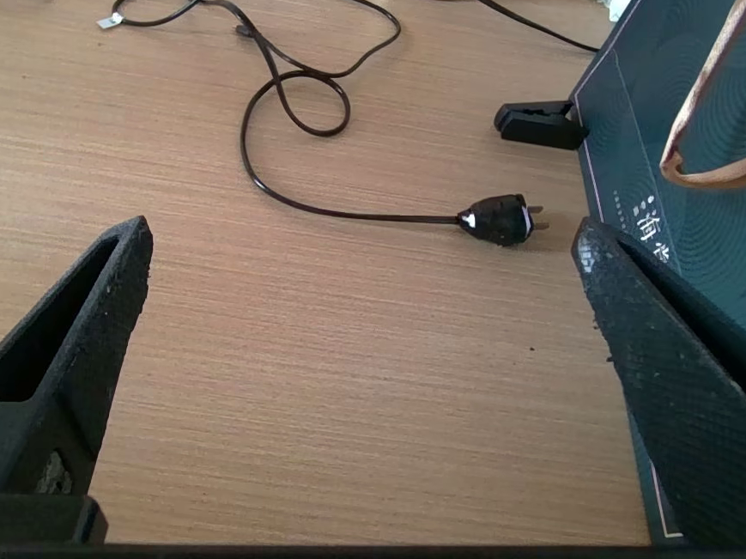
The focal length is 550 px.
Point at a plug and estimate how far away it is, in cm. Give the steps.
Pixel: (499, 222)
Endpoints: (496, 196), (508, 246)
Span in the image = √((508 − 496)² + (246 − 196)²) = 51 px
Real span ≈ 3.4 cm
Distance from the camera = focal length × real span ÷ span in the image = 550 × 3.4 ÷ 51 = 36.7 cm
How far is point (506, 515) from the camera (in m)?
0.277
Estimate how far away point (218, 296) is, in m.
0.324
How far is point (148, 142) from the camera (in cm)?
38.1
